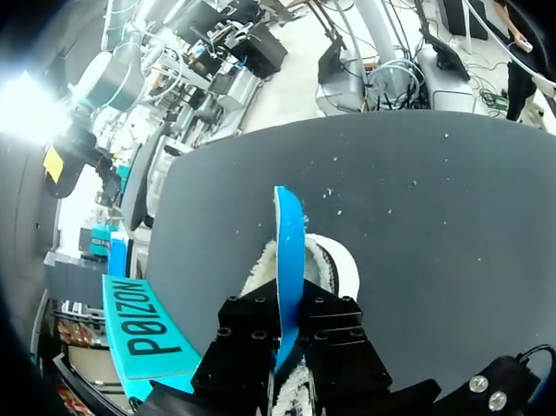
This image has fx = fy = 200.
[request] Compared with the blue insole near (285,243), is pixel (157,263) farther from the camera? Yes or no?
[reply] Yes.
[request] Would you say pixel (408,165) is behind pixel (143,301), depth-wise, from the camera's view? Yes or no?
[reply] No.
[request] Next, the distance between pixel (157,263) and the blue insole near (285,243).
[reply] 507 millimeters.
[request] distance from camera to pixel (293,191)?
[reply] 222 millimeters.
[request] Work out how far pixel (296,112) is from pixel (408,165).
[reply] 1351 millimeters.
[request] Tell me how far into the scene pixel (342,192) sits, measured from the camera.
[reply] 184 millimeters.
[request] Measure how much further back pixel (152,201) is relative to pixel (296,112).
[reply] 1070 millimeters.
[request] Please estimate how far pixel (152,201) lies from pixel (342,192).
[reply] 2894 millimeters.
